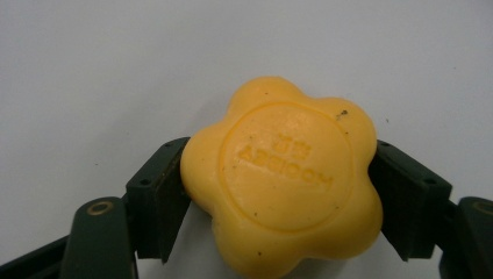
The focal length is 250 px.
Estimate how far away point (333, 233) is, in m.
0.06
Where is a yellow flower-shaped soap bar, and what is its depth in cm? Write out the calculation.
Location: (274, 163)
Endpoints: (256, 79), (307, 256)
Span in the image = √((307 − 256)² + (256 − 79)²) = 184 px
Actual span ≈ 5.2 cm
Distance = focal length × actual span / span in the image = 250 × 5.2 / 184 = 7.1 cm
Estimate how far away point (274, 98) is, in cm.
7.3
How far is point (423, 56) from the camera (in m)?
0.12
